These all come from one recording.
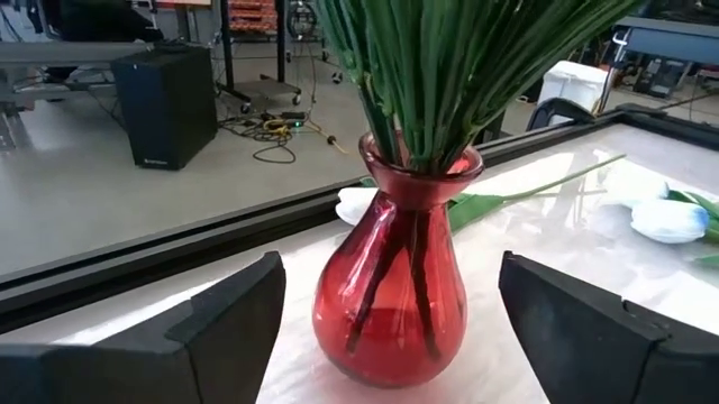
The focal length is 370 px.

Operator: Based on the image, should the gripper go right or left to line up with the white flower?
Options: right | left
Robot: right
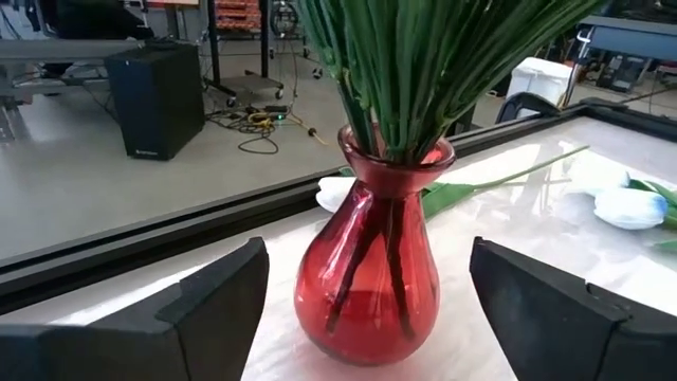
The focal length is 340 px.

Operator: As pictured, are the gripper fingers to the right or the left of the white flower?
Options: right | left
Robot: left
